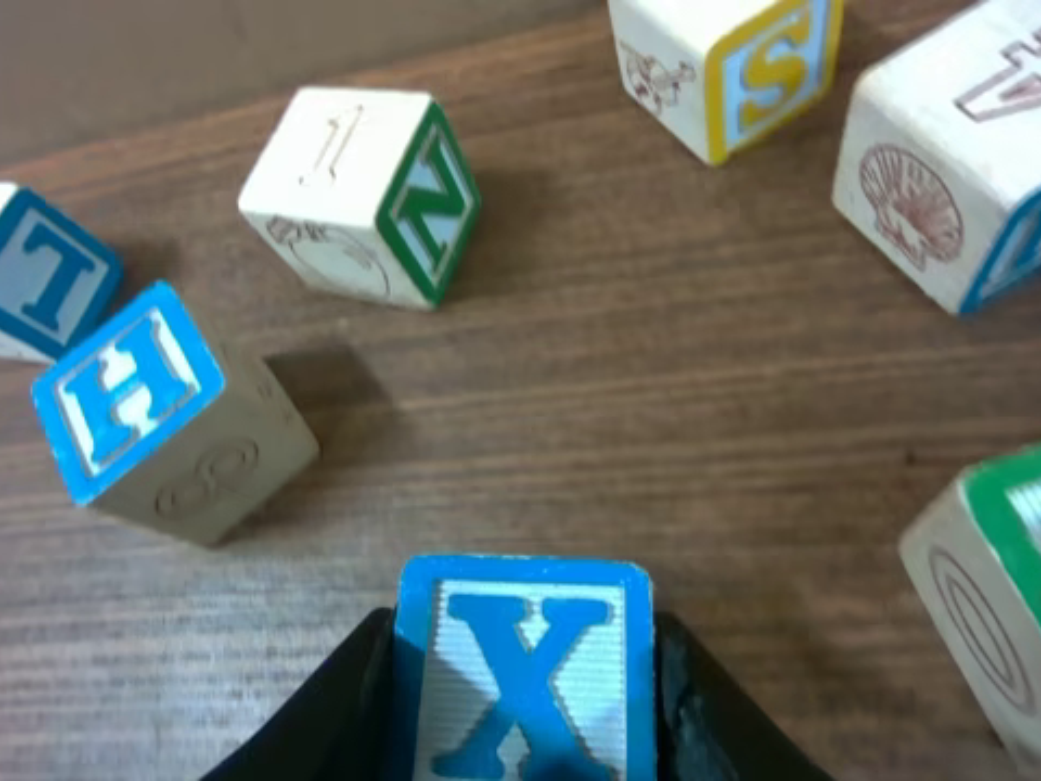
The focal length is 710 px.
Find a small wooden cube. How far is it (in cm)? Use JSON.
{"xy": [176, 432], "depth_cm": 10.9}
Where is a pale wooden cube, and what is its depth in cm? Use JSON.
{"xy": [1020, 118], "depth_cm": 9.5}
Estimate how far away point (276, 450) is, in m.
0.127
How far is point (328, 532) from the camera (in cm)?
12.9
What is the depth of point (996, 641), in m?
0.081
